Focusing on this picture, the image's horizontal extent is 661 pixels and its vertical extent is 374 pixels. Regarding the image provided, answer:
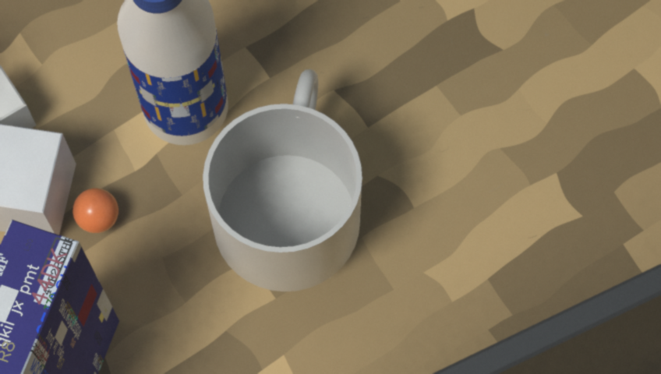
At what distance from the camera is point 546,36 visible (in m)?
0.959

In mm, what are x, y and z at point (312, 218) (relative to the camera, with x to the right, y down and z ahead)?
(-11, 19, 911)

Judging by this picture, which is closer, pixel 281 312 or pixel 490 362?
pixel 490 362

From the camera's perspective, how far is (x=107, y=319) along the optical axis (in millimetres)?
861

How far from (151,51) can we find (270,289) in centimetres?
17.1

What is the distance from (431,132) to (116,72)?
20.5cm

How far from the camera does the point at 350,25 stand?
962 millimetres

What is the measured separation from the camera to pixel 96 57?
3.133ft

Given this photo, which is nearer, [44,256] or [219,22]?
[44,256]

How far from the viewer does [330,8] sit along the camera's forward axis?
967 mm

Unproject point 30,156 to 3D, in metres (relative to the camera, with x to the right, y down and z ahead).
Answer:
(-0.177, -0.018, 0.876)

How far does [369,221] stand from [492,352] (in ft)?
1.660

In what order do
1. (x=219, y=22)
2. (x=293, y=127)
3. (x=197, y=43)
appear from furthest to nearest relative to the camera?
(x=219, y=22), (x=293, y=127), (x=197, y=43)

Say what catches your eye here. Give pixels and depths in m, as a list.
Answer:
- ball (95,210): 0.890 m

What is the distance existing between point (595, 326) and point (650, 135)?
21.31 inches

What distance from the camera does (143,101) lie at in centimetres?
89.1

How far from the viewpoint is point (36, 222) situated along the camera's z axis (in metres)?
0.884

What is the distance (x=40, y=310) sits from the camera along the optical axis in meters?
0.738
